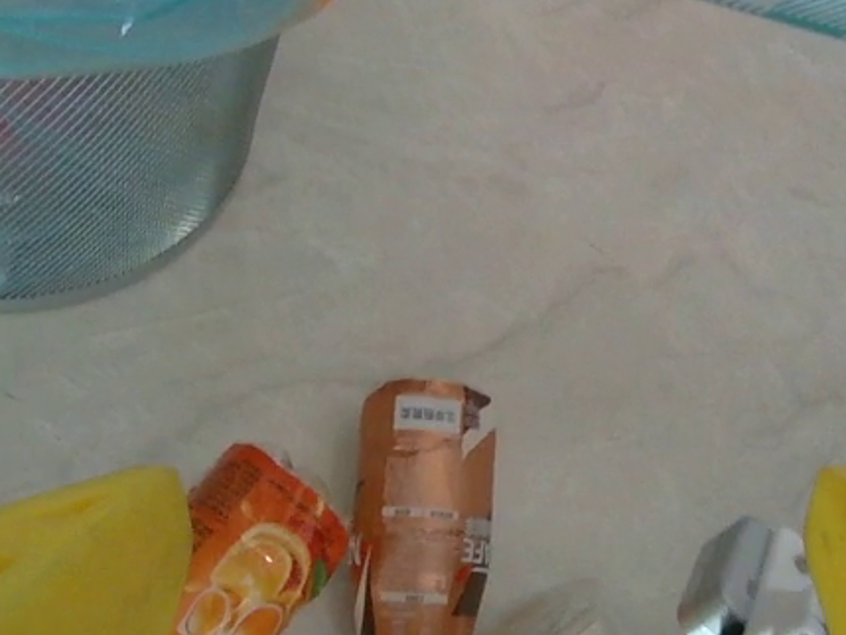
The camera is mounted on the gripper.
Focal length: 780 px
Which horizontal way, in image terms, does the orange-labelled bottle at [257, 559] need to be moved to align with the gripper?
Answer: right
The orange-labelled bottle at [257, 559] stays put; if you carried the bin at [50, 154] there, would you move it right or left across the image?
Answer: right
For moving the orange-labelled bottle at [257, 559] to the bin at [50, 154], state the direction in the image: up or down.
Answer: up
